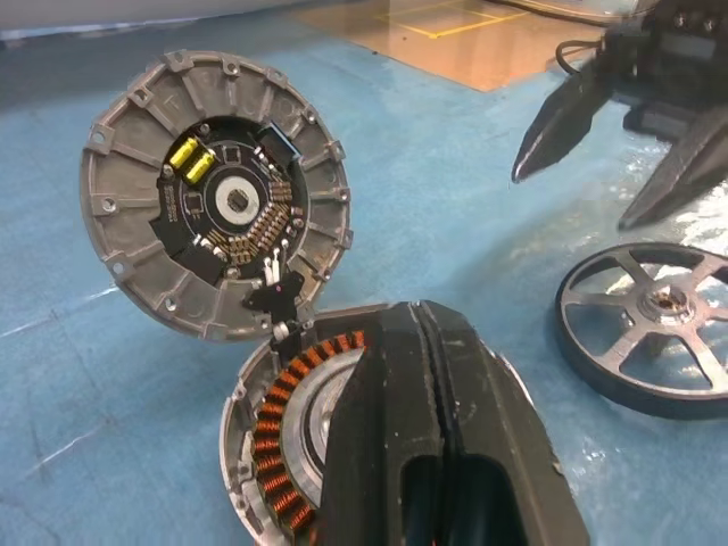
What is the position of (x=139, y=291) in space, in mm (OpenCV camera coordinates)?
(-64, 4, 127)

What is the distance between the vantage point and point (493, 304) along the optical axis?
0.222m

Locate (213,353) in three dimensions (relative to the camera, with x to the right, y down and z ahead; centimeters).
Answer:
(-6.6, 3.3, 19.5)

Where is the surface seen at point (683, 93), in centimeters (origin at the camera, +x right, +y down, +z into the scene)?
(12.5, -7.2, 17.7)

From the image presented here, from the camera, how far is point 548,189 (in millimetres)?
301

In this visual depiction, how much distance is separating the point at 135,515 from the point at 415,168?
253 mm

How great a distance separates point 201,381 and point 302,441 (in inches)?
2.68

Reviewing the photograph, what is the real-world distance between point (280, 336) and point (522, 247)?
6.19 inches

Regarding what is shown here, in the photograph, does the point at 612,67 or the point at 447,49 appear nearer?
the point at 612,67

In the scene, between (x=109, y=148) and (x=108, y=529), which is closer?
(x=109, y=148)

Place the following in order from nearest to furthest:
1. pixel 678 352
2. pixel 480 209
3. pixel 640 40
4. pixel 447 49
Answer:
pixel 640 40, pixel 678 352, pixel 480 209, pixel 447 49

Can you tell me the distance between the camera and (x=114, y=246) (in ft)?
0.406

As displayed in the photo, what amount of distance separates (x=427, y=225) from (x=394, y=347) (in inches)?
7.69

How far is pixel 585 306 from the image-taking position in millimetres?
205

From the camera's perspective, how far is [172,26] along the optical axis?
1.811 ft

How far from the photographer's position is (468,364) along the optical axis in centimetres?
7.3

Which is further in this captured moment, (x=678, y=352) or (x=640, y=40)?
(x=678, y=352)

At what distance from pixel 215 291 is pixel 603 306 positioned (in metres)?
0.166

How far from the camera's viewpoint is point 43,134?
33.9 centimetres

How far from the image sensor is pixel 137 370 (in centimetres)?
18.8

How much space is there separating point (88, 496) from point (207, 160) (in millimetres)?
119

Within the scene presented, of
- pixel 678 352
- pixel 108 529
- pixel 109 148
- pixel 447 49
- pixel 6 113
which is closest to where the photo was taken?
pixel 109 148

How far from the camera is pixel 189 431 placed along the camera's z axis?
0.168 m
